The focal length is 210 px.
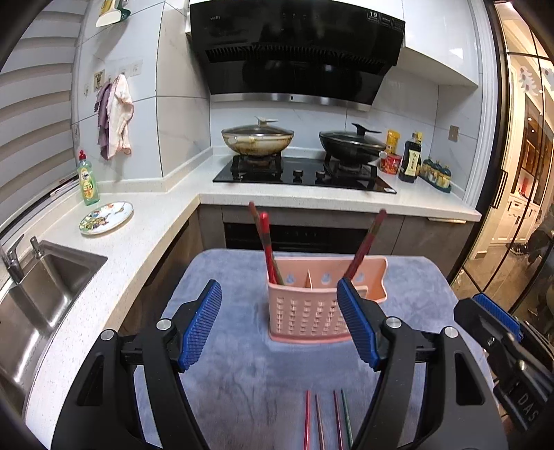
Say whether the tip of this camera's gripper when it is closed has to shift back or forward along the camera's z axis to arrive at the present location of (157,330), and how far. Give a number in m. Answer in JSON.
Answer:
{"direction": "back", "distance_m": 0.063}

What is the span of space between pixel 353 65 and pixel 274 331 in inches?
43.56

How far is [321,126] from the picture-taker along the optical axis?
3.664 ft

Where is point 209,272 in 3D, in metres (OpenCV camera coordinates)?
(-0.162, 0.115, 0.478)

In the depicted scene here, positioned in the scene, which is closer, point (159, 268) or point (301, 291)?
point (301, 291)

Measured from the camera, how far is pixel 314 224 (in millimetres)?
772

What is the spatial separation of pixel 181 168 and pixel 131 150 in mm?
240

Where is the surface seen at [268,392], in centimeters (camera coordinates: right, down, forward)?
(-1.4, 25.6, 24.9)

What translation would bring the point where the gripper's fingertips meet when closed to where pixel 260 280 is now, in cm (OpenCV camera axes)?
(-3.7, 9.0, 33.3)

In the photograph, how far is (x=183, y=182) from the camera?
0.797 meters

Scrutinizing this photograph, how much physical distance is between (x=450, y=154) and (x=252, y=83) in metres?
1.211

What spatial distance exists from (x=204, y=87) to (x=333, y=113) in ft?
2.415

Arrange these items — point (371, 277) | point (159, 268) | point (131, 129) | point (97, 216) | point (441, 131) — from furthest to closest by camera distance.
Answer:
point (441, 131) → point (131, 129) → point (97, 216) → point (159, 268) → point (371, 277)

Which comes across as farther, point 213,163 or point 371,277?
point 213,163

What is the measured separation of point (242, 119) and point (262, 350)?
1.150 meters

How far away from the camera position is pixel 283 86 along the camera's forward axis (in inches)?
36.66

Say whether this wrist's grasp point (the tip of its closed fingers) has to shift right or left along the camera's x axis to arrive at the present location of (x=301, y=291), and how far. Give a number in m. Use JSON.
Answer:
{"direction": "right", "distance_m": 0.030}

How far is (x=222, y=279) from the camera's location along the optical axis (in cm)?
46.2

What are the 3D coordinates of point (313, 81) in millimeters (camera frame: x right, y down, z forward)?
(181, -723, 894)

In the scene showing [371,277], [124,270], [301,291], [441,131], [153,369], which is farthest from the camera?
[441,131]

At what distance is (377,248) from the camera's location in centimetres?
83.1

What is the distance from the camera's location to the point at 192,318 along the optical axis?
0.081 metres

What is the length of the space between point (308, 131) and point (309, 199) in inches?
24.54

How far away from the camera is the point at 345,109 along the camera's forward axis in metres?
1.056

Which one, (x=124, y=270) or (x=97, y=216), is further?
(x=97, y=216)

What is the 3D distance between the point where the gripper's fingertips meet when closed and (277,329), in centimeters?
23.6

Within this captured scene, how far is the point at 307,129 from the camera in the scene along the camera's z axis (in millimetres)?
1129
